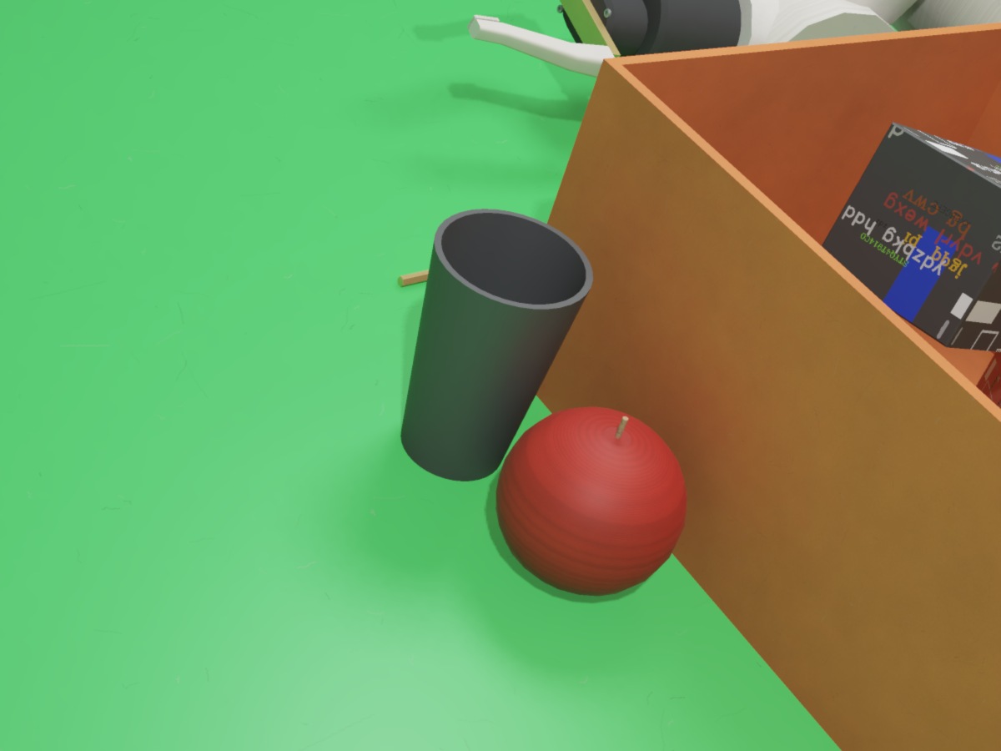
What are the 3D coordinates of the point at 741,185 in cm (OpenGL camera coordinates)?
(9.7, 7.6, -64.6)

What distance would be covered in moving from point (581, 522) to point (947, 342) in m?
0.16

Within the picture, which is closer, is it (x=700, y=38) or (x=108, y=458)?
(x=108, y=458)

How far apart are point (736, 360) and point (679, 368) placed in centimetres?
3.6

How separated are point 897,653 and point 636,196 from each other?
0.22m

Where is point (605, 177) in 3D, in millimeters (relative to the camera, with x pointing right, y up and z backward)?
(46, 88, -714)

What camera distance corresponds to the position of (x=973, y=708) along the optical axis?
1.965 feet

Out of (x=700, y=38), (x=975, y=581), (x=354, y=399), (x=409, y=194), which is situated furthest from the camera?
(x=700, y=38)

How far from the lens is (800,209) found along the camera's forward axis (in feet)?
2.81

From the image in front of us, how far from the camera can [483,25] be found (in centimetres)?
87.8

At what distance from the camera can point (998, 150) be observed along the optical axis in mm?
894

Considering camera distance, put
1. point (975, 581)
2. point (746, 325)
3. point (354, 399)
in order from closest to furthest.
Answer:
point (975, 581)
point (746, 325)
point (354, 399)

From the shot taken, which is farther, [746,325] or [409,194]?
[409,194]

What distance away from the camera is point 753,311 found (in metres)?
0.65

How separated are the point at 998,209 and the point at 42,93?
514mm

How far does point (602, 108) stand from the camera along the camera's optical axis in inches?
27.82

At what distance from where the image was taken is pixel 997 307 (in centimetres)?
65.5

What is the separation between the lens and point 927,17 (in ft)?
3.42

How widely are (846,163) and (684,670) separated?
316mm

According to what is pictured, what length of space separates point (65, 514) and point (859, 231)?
0.34m

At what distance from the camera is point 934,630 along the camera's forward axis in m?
0.61

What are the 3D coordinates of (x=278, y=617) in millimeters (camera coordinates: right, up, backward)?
(-88, -96, -634)

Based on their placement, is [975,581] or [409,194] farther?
[409,194]
